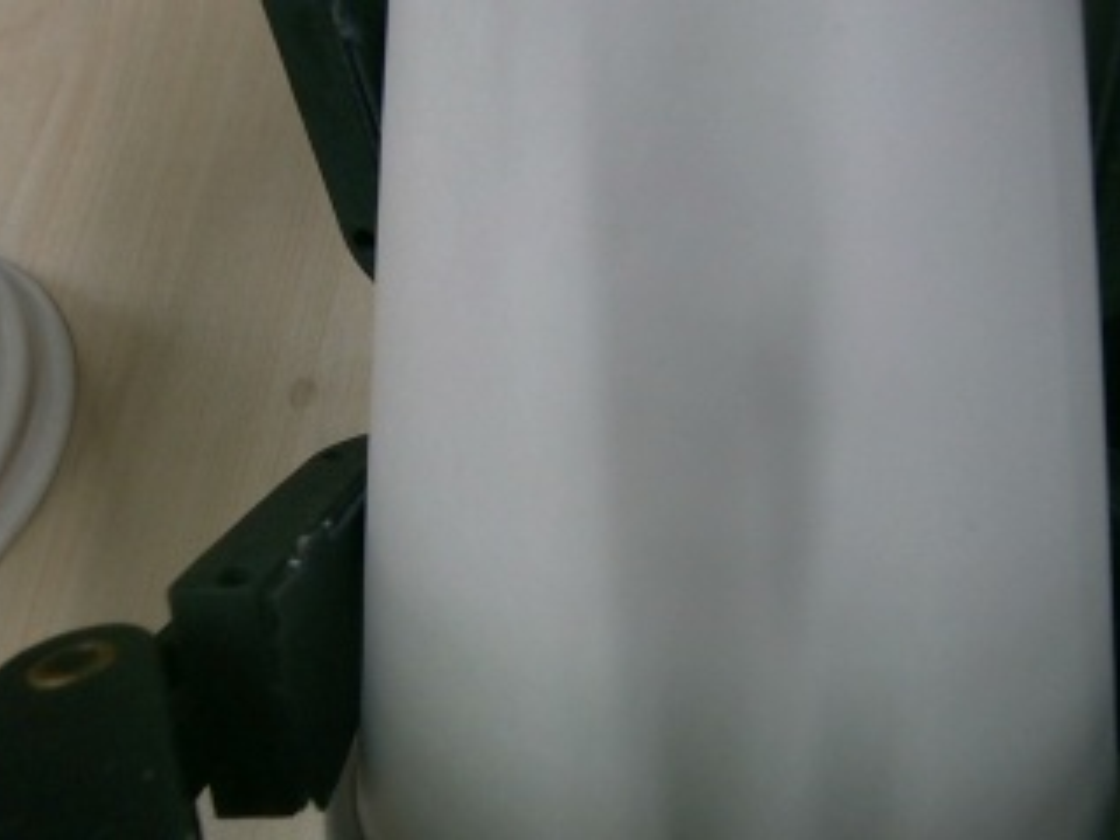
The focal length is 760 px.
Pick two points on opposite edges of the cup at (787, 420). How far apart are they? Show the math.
Real span ≈ 6.0 cm
Edge pixels: (372, 420), (1104, 420)
Span in the image = 1104 - 372 = 732 px
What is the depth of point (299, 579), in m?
0.064
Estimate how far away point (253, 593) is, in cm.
6.0
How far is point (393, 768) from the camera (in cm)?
6.3
